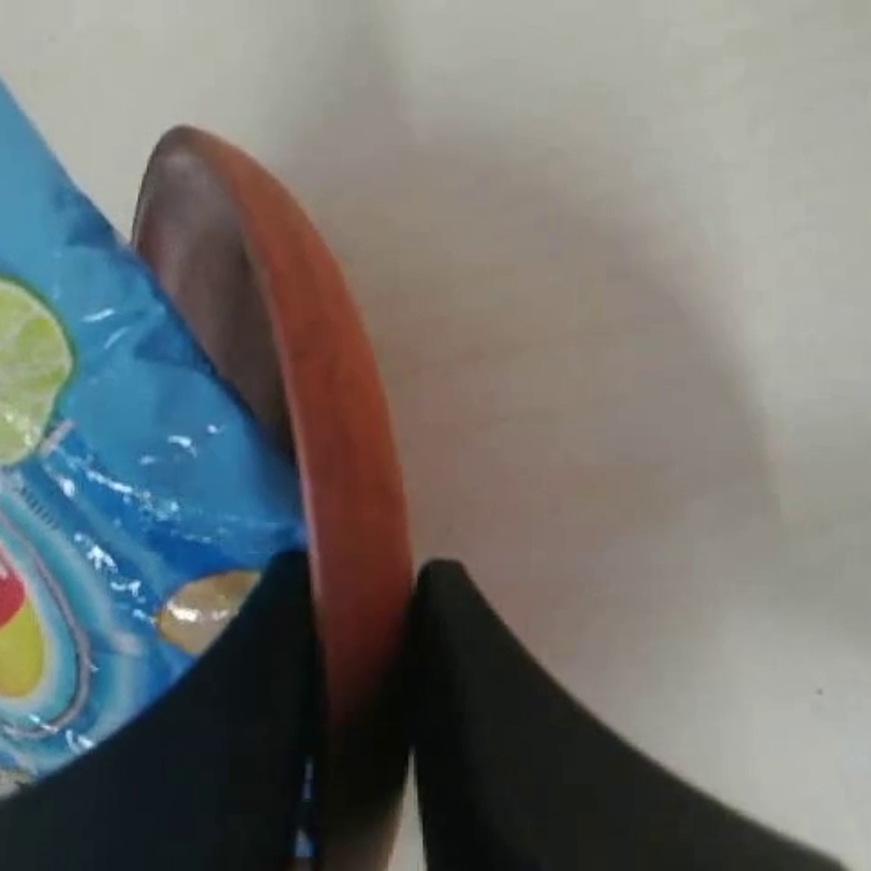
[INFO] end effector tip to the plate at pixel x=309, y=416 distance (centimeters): 3.8
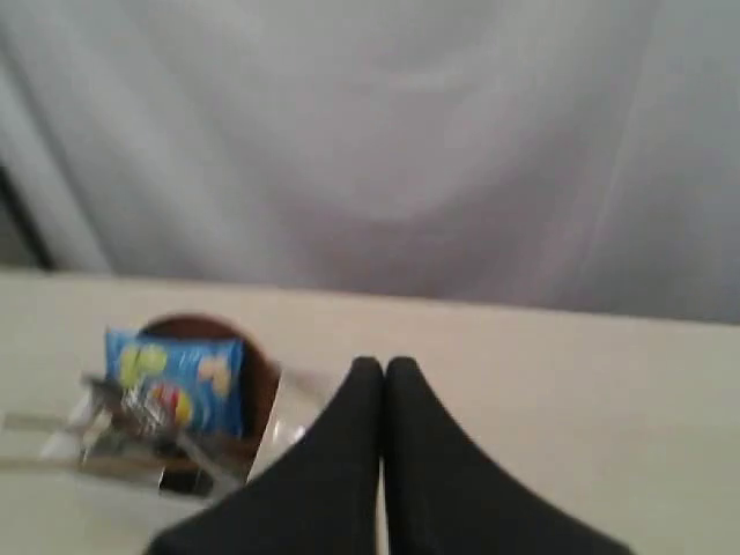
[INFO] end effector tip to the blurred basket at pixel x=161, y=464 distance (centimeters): 40.9
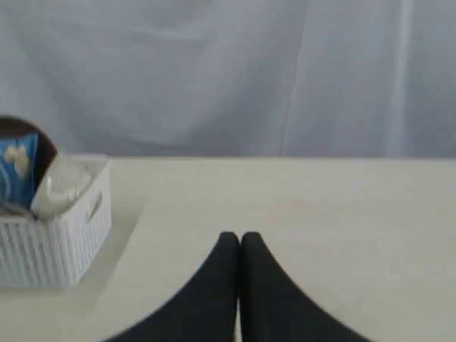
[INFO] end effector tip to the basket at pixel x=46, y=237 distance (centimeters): 30.9
